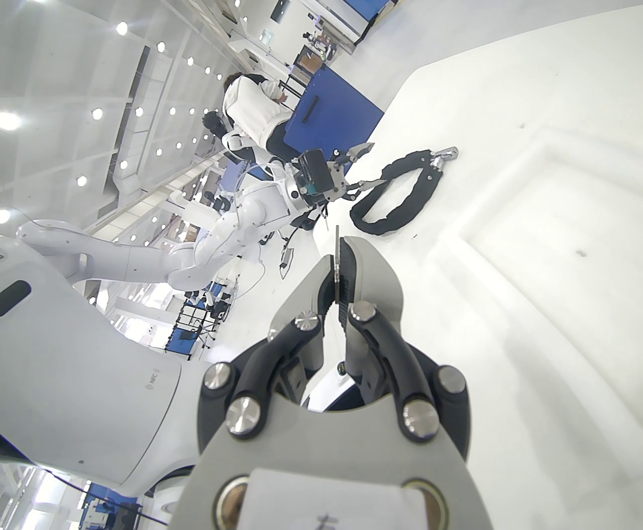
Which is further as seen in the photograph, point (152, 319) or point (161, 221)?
point (161, 221)

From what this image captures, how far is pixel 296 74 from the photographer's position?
4.918 m

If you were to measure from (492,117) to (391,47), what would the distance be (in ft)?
12.958

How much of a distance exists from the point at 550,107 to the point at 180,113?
7.403 meters

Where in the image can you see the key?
(337, 264)

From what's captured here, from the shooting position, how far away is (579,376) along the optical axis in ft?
0.577

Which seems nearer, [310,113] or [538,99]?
[538,99]

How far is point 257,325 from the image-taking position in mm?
3187

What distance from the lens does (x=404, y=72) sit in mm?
2458

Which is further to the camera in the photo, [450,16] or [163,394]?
[450,16]

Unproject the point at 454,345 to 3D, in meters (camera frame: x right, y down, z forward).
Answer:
(0.139, 0.103, 0.273)

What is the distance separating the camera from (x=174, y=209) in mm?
5775

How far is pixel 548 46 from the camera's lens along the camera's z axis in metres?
0.323

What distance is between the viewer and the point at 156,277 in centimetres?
58.6

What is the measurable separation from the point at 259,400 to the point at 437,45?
2.962 metres

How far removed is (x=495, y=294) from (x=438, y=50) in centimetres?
269.1

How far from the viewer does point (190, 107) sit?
5809 mm

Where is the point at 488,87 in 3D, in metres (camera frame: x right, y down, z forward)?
(0.267, -0.287, 0.402)
